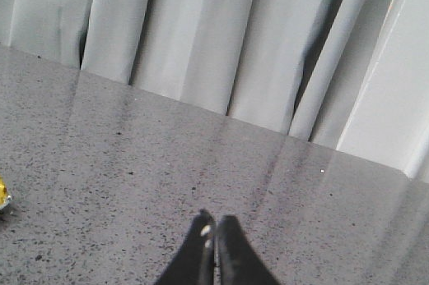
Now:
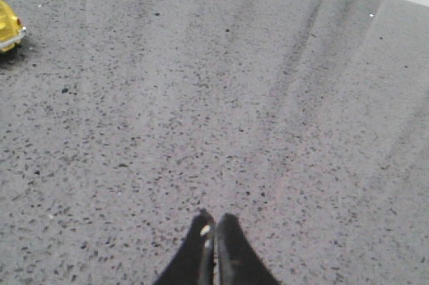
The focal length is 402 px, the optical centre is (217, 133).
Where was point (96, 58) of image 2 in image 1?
[71, 221]
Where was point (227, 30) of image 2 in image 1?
[193, 188]
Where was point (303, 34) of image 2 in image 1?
[261, 191]
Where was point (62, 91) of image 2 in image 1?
[36, 258]
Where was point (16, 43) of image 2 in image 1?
out of view
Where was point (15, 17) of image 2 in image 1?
[2, 186]
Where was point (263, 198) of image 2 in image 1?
out of view
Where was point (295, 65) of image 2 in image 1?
[253, 223]
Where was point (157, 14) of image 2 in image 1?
[131, 173]
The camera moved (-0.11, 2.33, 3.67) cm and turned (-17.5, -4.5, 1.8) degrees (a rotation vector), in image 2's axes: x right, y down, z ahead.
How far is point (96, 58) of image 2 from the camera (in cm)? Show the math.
Match in image 1: (71, 221)
Lens distortion: small
Corrected for the turn = (71, 221) rotated by (17.5, 4.5, -1.8) degrees = (109, 100)
Parallax in y = 100 − 58 = 42 px
Pixels from centre = 100 − 133 = -33 px
Depth = (focal length × move down − pixels from centre × move ahead) ÷ parallax = (402 × 2.33 − (-33) × 3.67) ÷ 42 = (936.66 − (-121.11)) ÷ 42 = 1057.77 ÷ 42 = 25.2 cm
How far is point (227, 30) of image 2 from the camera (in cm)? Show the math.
Match in image 1: (193, 188)
Lens distortion: small
Corrected for the turn = (193, 188) rotated by (17.5, 4.5, -1.8) degrees = (225, 64)
Parallax in y = 64 − 30 = 34 px
Pixels from centre = 64 − 133 = -69 px
Depth = (focal length × move down − pixels from centre × move ahead) ÷ parallax = (402 × 2.33 − (-69) × 3.67) ÷ 34 = (936.66 − (-253.23)) ÷ 34 = 1189.89 ÷ 34 = 35.0 cm
